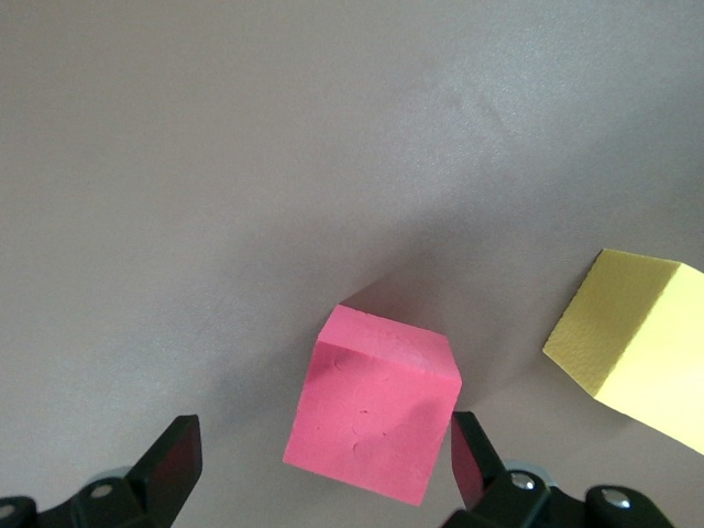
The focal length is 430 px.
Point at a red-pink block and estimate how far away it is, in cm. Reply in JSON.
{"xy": [382, 384], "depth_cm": 17.3}
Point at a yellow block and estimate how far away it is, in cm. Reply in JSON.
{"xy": [627, 338], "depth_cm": 16.3}
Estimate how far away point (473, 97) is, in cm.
20.6
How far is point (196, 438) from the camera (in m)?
0.146
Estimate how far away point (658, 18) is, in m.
0.192
